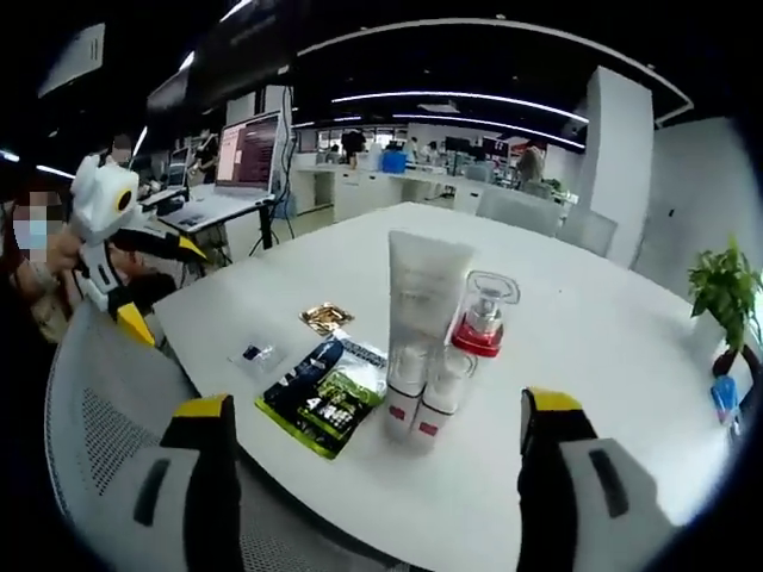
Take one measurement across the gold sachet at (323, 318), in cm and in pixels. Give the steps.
Physical span ≈ 6.0 cm
Endpoints: (308, 326), (342, 310)
Apparent span = √((342 - 308)² + (326 - 310)²) = 38 px
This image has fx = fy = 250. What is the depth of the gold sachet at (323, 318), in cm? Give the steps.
Distance = focal length · physical span / apparent span = 250 · 6.0 / 38 = 39.5 cm
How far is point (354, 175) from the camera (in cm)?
279.8
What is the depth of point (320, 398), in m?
0.251
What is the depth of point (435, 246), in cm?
16.1
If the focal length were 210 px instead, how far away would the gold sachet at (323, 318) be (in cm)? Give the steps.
Distance = focal length · physical span / apparent span = 210 · 6.0 / 38 = 33.2 cm
